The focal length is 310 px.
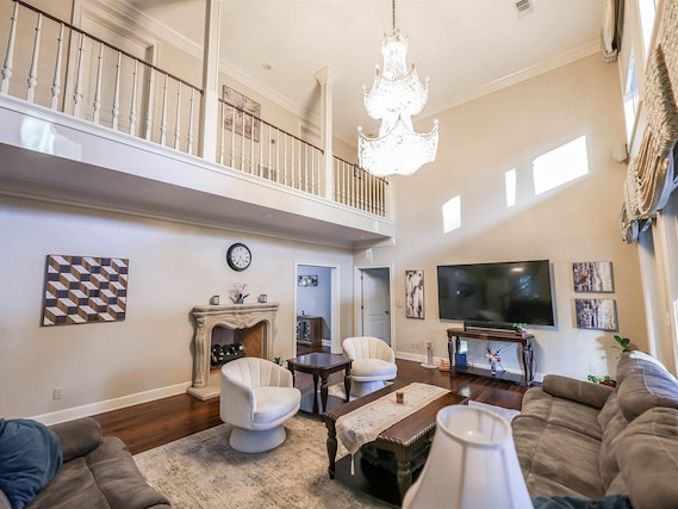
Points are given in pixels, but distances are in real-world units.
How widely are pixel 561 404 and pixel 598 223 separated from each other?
3.30m

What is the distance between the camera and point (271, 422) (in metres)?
2.84

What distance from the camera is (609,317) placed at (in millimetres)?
4528

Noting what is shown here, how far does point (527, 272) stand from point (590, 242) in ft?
3.09

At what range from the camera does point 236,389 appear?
2883 millimetres

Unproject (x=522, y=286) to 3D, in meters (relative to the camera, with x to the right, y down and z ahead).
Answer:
(2.98, 0.52, 5.13)

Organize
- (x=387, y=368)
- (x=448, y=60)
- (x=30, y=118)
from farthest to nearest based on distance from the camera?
1. (x=448, y=60)
2. (x=387, y=368)
3. (x=30, y=118)

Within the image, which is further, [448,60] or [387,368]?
[448,60]

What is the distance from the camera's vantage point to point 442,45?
491cm

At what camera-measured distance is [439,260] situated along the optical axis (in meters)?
6.20

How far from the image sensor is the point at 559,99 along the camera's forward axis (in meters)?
5.13

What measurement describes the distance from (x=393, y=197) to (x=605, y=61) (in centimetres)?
386

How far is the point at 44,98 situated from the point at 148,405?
153 inches

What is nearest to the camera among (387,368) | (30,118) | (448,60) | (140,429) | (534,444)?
(534,444)

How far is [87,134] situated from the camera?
280 centimetres

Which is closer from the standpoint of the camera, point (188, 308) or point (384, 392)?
point (384, 392)

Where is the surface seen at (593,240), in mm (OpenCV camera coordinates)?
(3814, -215, 4735)

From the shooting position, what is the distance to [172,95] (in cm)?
464

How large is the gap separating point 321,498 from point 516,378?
407 centimetres

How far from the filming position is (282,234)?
6.07 m

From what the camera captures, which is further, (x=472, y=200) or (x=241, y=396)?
(x=472, y=200)

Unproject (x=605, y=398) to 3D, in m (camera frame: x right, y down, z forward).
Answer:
(2.24, 1.21, 2.66)

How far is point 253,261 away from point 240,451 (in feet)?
10.5
